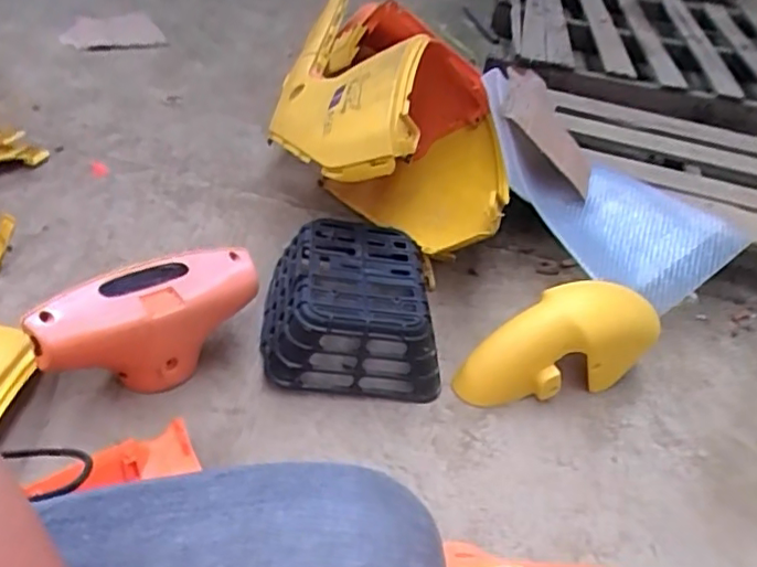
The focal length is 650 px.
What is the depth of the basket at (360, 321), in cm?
101.5
